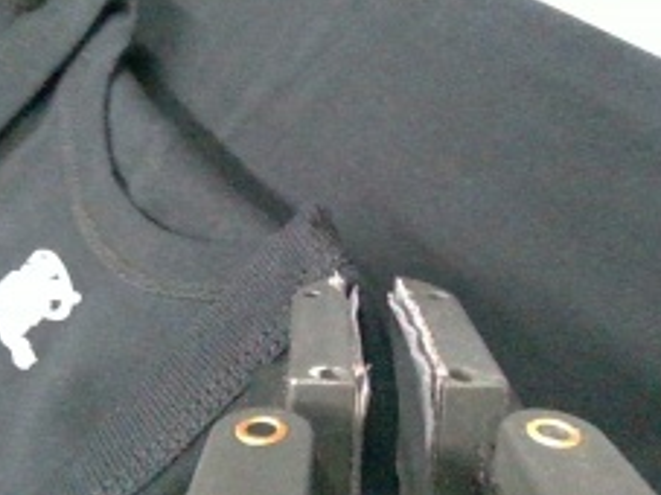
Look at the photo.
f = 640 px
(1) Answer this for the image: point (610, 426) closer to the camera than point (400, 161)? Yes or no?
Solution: Yes.
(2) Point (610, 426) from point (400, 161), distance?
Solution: 78 millimeters.
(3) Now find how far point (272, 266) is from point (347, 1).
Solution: 95 millimeters.
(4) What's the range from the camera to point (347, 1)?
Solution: 194 millimeters.
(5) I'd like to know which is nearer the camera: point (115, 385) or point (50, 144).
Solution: Point (115, 385).
